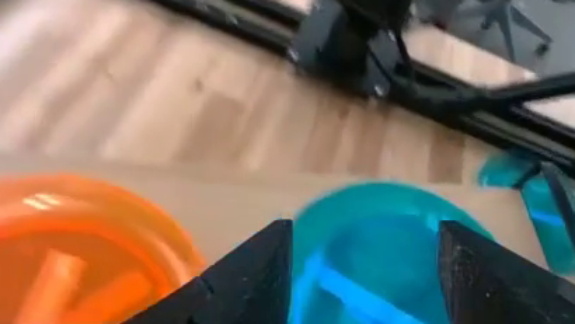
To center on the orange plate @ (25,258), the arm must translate left.
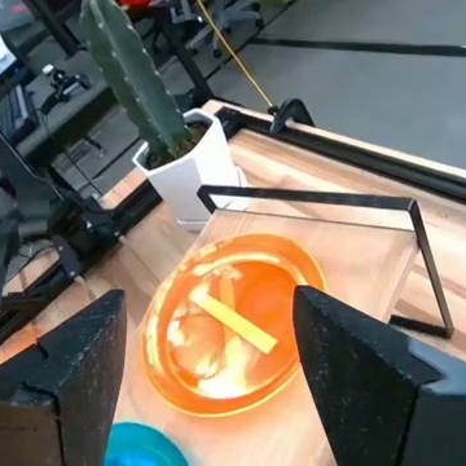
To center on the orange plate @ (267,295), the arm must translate right.
